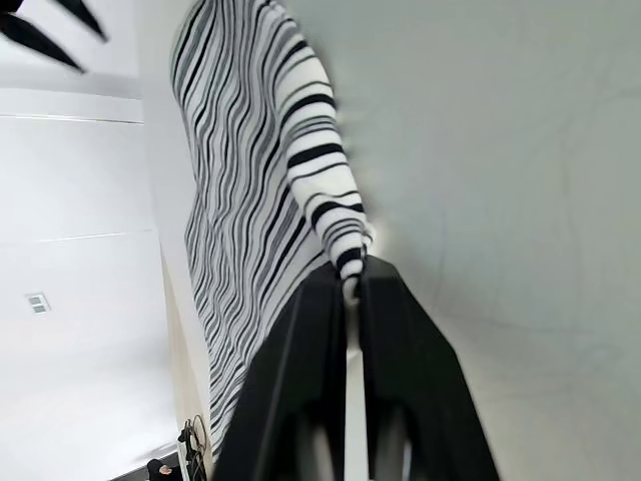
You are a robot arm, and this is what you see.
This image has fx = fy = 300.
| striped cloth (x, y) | column 262, row 191 |
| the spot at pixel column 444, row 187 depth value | 7.8 centimeters |
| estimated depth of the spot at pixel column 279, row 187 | 12.6 centimeters |
